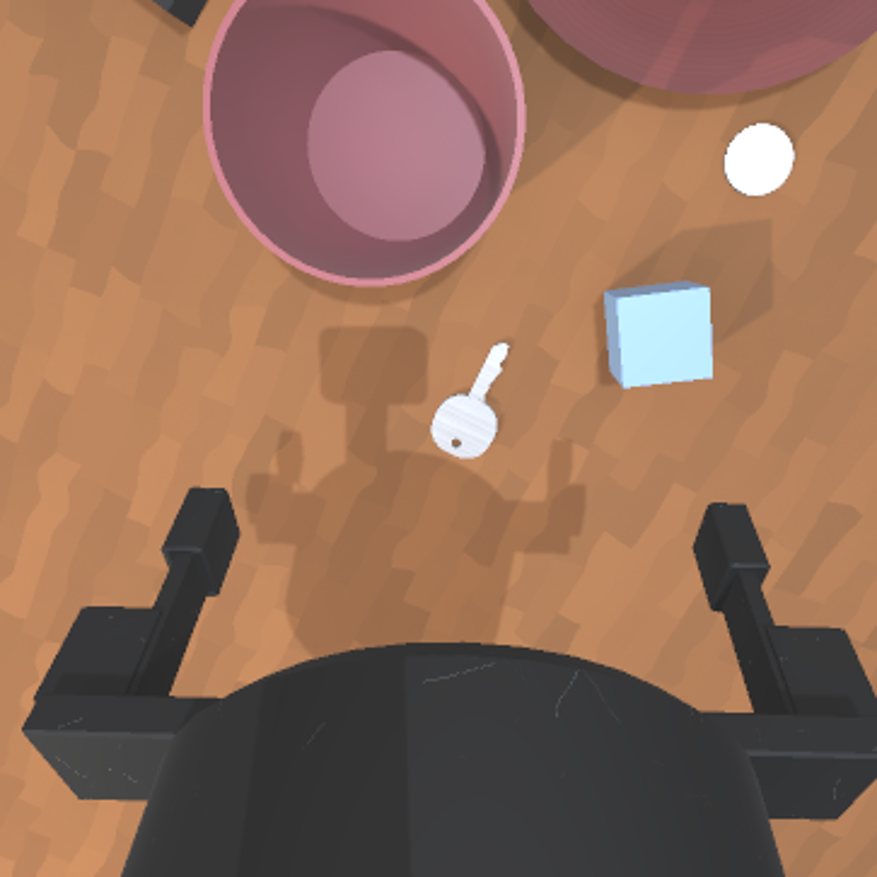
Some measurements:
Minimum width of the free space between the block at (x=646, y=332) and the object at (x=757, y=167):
3.6 cm
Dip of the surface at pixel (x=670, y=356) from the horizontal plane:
0°
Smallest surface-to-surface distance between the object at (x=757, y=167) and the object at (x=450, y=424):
10.0 cm
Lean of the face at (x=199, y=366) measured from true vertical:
90°
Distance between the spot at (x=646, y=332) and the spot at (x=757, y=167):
7.5 cm
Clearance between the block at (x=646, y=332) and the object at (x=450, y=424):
3.9 cm
